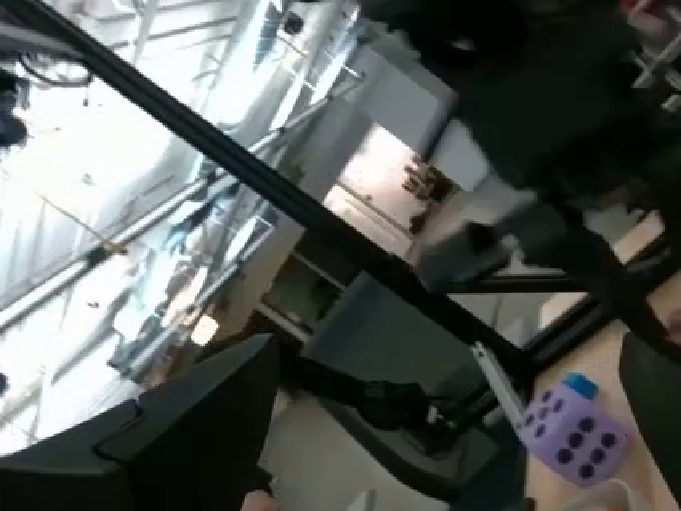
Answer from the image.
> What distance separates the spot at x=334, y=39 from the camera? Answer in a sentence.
It's about 15.9 feet away.
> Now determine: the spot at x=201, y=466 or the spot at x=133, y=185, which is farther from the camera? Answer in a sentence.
The spot at x=133, y=185 is the farther one.
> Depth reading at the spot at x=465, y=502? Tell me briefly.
About 4.2 feet.
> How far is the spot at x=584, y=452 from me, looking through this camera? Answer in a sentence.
I'd say 1.6 feet.
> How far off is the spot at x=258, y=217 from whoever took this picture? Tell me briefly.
15.4 feet or so.
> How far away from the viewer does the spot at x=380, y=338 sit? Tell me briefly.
Approximately 4.2 feet.
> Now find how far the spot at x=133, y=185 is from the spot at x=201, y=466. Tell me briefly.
Around 14.2 feet.
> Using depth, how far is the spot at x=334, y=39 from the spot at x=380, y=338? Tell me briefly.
13.8 feet
